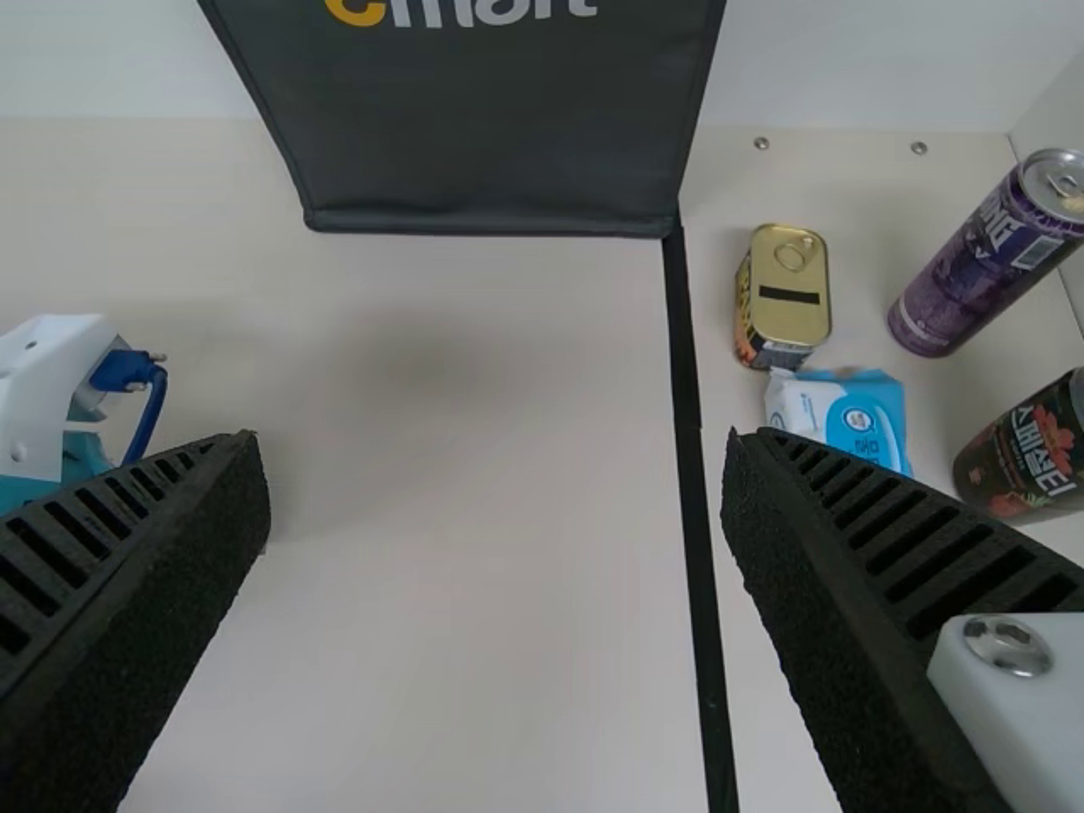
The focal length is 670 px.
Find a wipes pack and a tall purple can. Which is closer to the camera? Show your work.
Wipes pack: at (852, 414), depth ≈ 42.3 cm
Tall purple can: at (1025, 227), depth ≈ 38.1 cm
Depths: 38.1 < 42.3
Answer: tall purple can
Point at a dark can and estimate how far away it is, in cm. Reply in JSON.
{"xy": [1022, 466], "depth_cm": 39.4}
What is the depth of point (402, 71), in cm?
41.8
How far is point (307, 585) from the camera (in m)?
0.423
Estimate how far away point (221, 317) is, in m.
0.505
